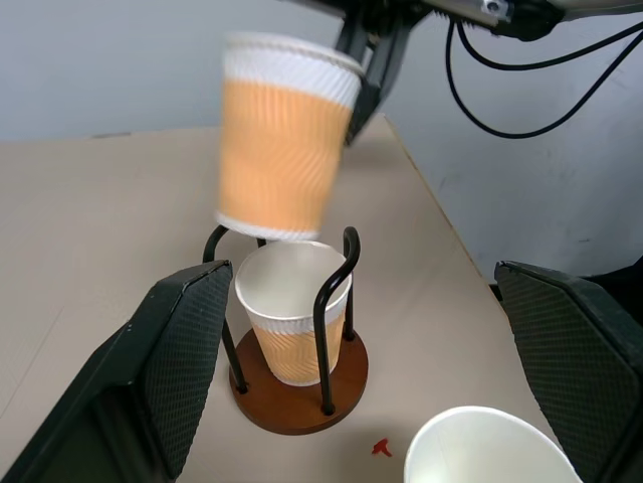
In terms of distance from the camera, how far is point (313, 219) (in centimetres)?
21.4

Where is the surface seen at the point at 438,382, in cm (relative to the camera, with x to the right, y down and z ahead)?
(8.7, 10.4, 29.6)

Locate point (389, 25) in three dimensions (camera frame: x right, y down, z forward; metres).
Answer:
(0.036, -0.115, 0.207)

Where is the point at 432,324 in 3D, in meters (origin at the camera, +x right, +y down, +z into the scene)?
(0.094, 0.068, 0.336)

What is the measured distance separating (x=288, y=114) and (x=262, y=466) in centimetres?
21.7

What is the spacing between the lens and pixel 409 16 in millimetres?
202

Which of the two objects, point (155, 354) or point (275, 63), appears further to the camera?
point (275, 63)

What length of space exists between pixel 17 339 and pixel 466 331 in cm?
38.4

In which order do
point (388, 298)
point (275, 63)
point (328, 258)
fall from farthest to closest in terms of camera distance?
point (388, 298)
point (328, 258)
point (275, 63)

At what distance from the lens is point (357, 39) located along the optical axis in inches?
8.36

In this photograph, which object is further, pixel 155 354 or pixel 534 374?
pixel 534 374

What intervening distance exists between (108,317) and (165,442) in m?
0.336

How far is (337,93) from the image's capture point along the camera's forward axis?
189mm

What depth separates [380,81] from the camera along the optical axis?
22.1 cm

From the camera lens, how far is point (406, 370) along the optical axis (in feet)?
0.997

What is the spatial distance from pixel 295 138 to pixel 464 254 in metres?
0.267

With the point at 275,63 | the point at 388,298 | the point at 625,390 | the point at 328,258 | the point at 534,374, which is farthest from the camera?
the point at 388,298

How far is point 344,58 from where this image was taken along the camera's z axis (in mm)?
185

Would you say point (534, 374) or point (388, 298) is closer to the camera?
point (534, 374)

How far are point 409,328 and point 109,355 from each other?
0.976 ft

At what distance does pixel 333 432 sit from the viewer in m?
0.270

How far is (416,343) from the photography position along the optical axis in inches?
12.70

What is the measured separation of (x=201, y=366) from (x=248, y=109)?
0.140m
